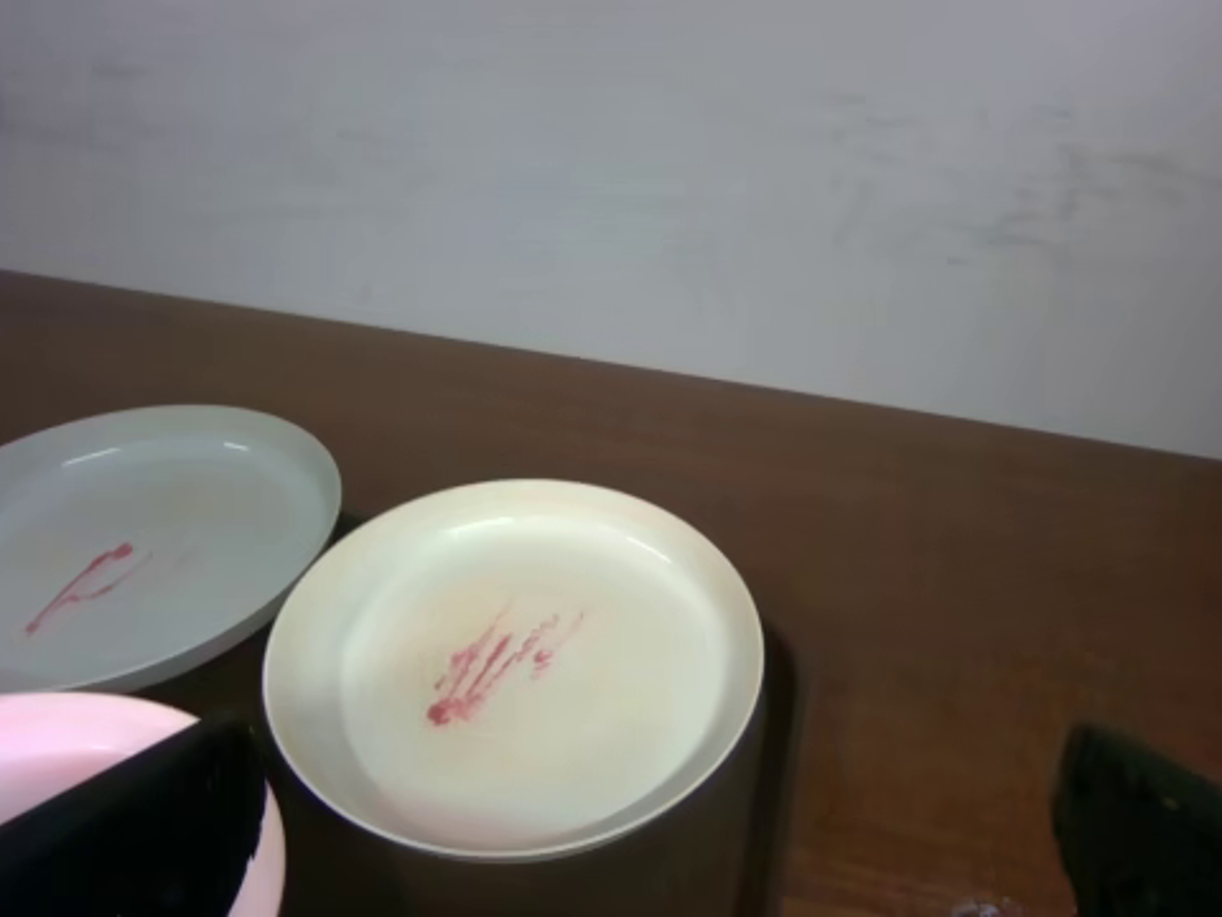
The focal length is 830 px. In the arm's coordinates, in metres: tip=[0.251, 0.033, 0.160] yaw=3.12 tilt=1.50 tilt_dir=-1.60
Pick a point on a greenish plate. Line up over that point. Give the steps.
Greenish plate: pixel (90, 541)
Spot straight below the gripper: below the picture
Offset right in the picture ≈ -0.250 m
Offset up in the picture ≈ 0.247 m
Picture right, in the arm's axes = (cos(yaw), sin(yaw)) = (cos(3.12), sin(3.12)) = (-1.000, 0.022)
Picture up, in the arm's axes = (-sin(yaw), cos(yaw)) = (-0.022, -1.000)
Move = offset right × picture right + offset up × picture up = -0.250 × (-1.000, 0.022) + 0.247 × (-0.022, -1.000) = (0.245, -0.253) m
Target = tip + move = (0.251, 0.033) + (0.245, -0.253) = (0.496, -0.220) m
Length of the move = √(0.245² + (-0.253)²) = 0.352 m
Lined up already (within 0.02 m)? 0.352 ≥ 0.02, so no
